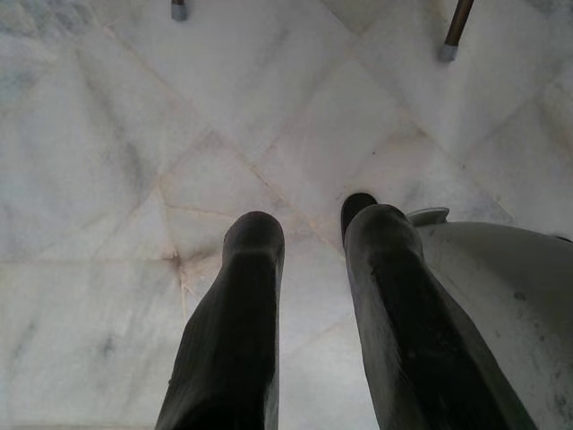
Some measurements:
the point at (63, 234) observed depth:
62.5 cm
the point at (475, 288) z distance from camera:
15.9 cm
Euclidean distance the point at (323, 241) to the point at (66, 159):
45.3 cm
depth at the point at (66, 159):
61.5 cm
